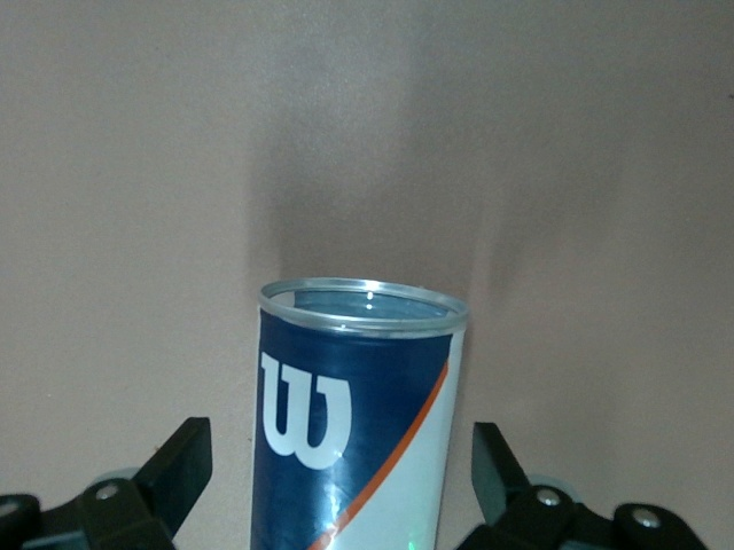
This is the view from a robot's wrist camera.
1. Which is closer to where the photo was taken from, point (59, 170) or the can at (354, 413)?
The can at (354, 413).
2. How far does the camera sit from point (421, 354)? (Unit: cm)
13.1 centimetres.
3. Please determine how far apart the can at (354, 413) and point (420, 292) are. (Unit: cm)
7.8 centimetres.
